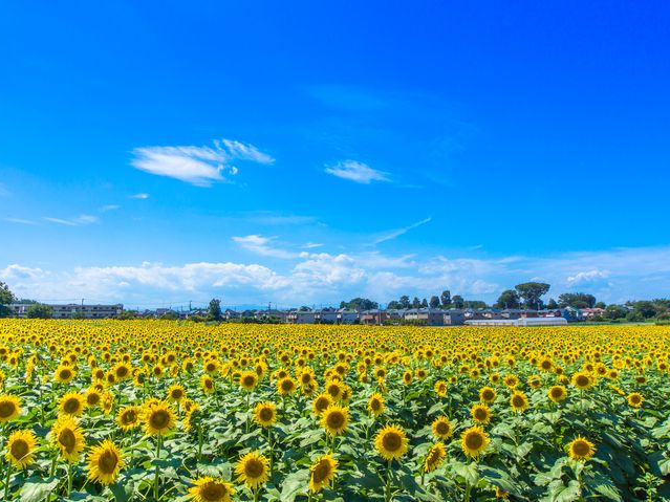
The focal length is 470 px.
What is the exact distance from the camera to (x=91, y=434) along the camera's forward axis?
515 cm

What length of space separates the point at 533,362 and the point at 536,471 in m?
4.78

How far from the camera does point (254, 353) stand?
12.4 metres

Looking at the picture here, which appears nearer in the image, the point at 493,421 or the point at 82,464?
the point at 82,464

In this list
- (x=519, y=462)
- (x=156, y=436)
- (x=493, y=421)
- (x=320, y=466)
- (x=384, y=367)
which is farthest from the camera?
(x=384, y=367)

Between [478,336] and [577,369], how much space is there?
620 inches

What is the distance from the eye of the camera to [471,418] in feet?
23.5

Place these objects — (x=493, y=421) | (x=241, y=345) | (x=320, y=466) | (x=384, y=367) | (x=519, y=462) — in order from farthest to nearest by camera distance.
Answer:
(x=241, y=345) → (x=384, y=367) → (x=493, y=421) → (x=519, y=462) → (x=320, y=466)

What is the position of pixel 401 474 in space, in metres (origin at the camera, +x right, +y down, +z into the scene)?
(0.55, 1.86, 3.87)

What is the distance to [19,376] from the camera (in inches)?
329

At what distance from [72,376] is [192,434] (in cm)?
254

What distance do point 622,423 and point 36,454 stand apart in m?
7.85

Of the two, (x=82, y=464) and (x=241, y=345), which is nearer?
(x=82, y=464)

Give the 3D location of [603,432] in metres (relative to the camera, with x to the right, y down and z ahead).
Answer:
(3.41, 2.31, 5.92)

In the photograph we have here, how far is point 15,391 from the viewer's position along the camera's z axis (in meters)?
6.97

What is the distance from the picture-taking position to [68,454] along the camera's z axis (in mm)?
3467

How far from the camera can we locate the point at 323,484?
347 centimetres

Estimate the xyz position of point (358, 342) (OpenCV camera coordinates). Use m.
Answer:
(0.78, 3.12, 15.84)

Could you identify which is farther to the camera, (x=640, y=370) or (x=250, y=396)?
(x=640, y=370)

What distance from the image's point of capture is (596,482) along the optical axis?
15.1 feet

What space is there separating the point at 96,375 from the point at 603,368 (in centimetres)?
823

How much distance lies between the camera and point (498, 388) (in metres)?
8.36

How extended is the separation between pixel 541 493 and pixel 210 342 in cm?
1358
